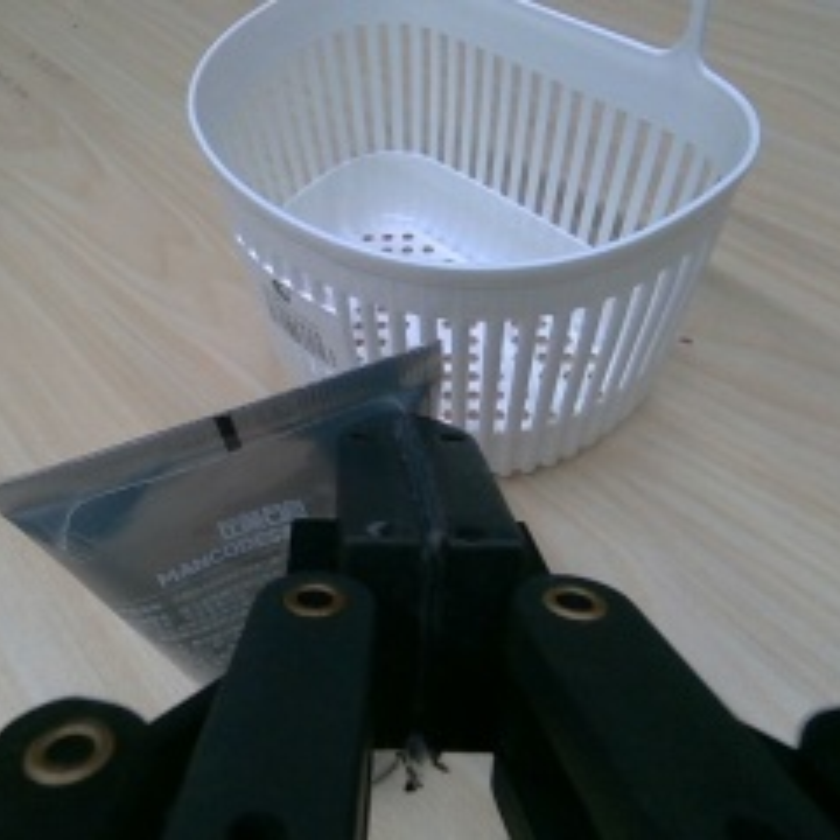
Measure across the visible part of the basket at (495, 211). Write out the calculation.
Real span ≈ 12.3 cm
Edge pixels: (236, 238), (715, 238)
Span in the image = 715 - 236 = 479 px
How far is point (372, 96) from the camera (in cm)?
28.9
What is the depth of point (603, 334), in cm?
19.3
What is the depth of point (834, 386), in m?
0.26
